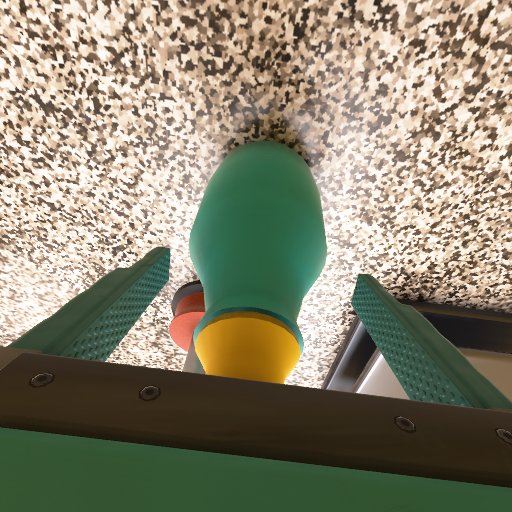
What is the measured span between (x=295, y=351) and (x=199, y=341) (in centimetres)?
4.8

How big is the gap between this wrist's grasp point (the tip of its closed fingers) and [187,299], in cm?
20.8

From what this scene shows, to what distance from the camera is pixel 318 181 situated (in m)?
0.302

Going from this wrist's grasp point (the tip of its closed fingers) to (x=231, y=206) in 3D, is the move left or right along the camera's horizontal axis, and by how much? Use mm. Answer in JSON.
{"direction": "left", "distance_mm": 20}

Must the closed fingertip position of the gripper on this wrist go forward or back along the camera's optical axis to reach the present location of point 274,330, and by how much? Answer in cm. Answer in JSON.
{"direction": "back", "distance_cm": 6.6}

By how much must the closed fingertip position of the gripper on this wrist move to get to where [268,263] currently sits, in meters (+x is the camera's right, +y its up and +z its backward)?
(0.002, 0.010, 0.037)

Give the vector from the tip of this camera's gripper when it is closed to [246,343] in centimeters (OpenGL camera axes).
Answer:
(-0.9, -2.6, 7.0)

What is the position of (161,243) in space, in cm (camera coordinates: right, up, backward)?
(-11.5, 1.5, -36.2)

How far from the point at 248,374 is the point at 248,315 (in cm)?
2.7

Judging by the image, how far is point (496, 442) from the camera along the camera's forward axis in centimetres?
6.7

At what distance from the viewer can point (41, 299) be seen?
1.441ft

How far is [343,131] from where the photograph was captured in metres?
0.272

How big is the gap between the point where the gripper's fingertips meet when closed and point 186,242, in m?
0.178

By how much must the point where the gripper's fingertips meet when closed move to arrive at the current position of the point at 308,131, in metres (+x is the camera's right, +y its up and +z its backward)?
(0.043, 0.128, -0.066)

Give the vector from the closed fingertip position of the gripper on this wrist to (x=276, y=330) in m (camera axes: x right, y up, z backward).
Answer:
(0.005, -0.021, 0.065)

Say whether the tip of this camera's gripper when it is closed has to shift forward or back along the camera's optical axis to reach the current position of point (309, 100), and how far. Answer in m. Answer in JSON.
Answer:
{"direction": "forward", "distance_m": 0.050}

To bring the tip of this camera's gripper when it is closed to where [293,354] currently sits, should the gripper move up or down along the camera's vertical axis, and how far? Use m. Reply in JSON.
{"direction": "down", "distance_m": 0.035}

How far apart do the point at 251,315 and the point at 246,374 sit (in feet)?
0.088

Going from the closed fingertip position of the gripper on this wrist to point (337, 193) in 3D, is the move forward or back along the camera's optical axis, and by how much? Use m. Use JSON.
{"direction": "forward", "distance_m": 0.101}

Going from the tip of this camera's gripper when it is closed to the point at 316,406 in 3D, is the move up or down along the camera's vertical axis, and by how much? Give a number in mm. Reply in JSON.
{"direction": "down", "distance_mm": 21}
